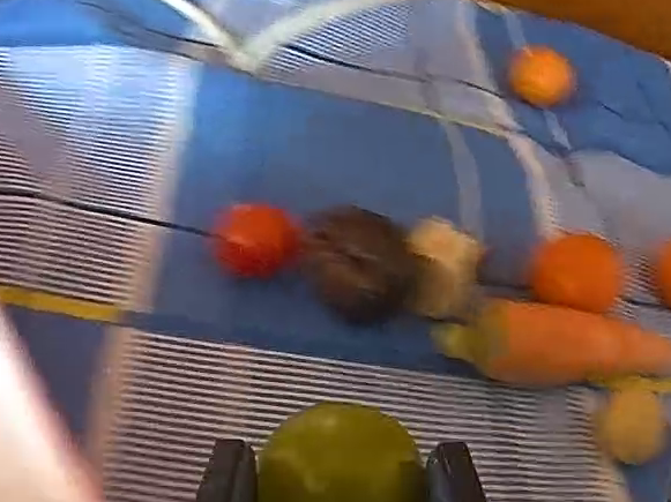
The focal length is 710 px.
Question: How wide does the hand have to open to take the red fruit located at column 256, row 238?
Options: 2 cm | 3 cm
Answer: 3 cm

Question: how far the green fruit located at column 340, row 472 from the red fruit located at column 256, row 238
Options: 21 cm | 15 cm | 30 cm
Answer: 15 cm

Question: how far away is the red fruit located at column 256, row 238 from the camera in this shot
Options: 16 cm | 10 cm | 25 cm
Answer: 25 cm

